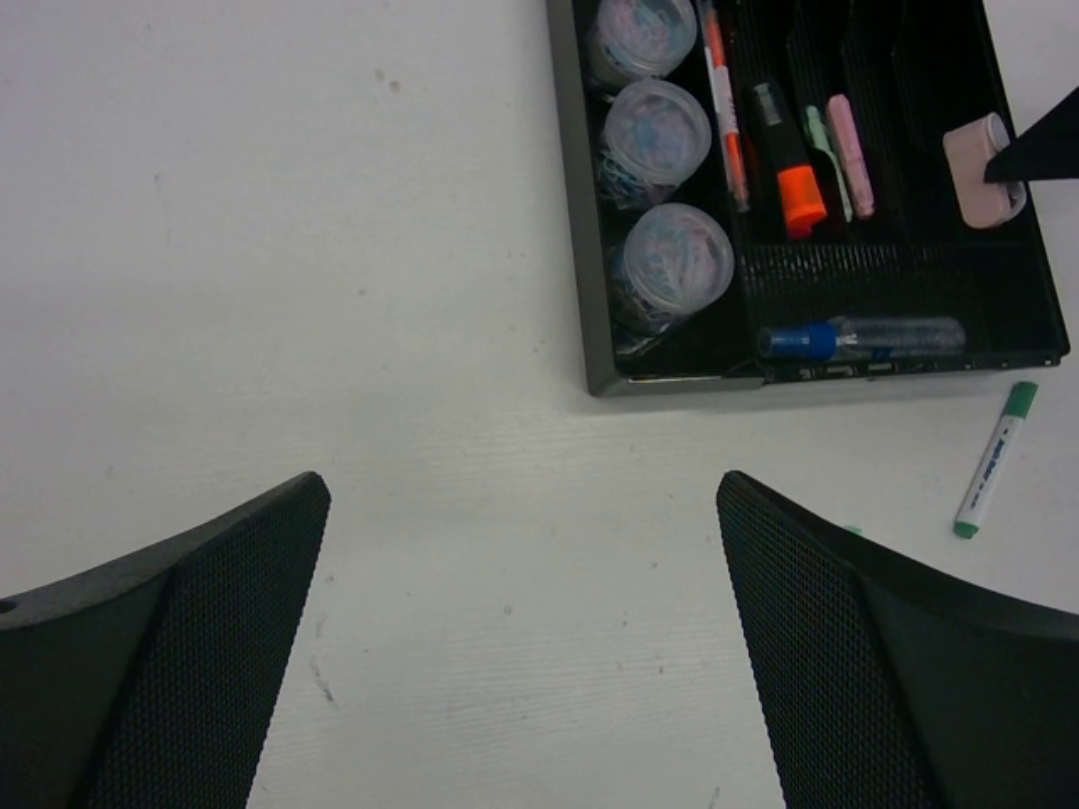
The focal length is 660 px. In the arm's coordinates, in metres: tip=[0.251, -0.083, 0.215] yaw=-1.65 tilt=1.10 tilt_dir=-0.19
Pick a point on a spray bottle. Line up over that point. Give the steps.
Spray bottle: at (860, 337)
Where the gripper would land: (448, 552)
Gap right in the picture ≈ 0.238 m
Gap up in the picture ≈ 0.126 m
Picture right, in the arm's axes = (cos(yaw), sin(yaw)) = (cos(-1.65), sin(-1.65)) = (-0.079, -0.997)
Picture up, in the arm's axes = (-sin(yaw), cos(yaw)) = (0.997, -0.079)
Move = gap right × picture right + gap up × picture up = 0.238 × (-0.079, -0.997) + 0.126 × (0.997, -0.079) = (0.107, -0.247) m
Target = tip + move = (0.251, -0.083) + (0.107, -0.247) = (0.358, -0.330) m
Length of the move = √(0.107² + (-0.247)²) = 0.269 m
Lined up already (within 0.02 m)? 0.269 ≥ 0.02, so no
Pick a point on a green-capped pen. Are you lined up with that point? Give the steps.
Green-capped pen: at (995, 459)
Where the gripper would land: (448, 552)
Gap right in the picture ≈ 0.354 m
Gap up in the picture ≈ 0.061 m
Picture right, in the arm's axes = (cos(yaw), sin(yaw)) = (cos(-1.65), sin(-1.65)) = (-0.079, -0.997)
Picture up, in the arm's axes = (-sin(yaw), cos(yaw)) = (0.997, -0.079)
Move = gap right × picture right + gap up × picture up = 0.354 × (-0.079, -0.997) + 0.061 × (0.997, -0.079) = (0.033, -0.358) m
Target = tip + move = (0.251, -0.083) + (0.033, -0.358) = (0.284, -0.441) m
Length of the move = √(0.033² + (-0.358)²) = 0.360 m
Lined up (within 0.02 m)? 0.360 ≥ 0.02, so no
